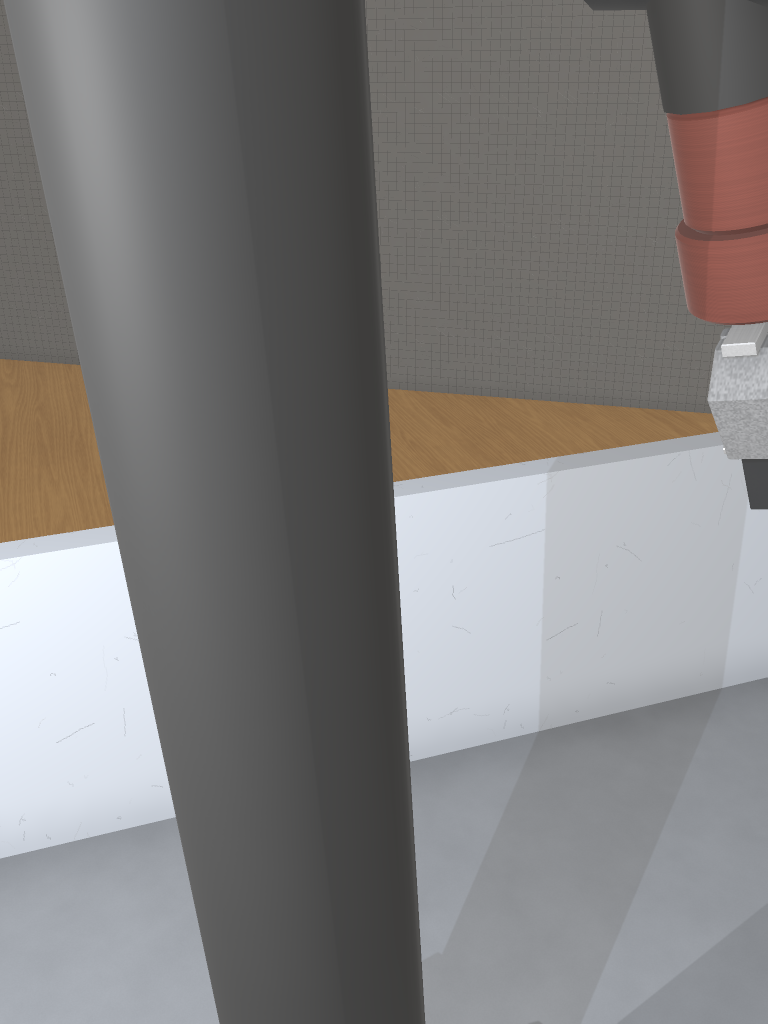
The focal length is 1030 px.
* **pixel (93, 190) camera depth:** 0.16 metres
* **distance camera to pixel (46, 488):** 2.82 metres
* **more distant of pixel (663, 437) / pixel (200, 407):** Pixel (663, 437)
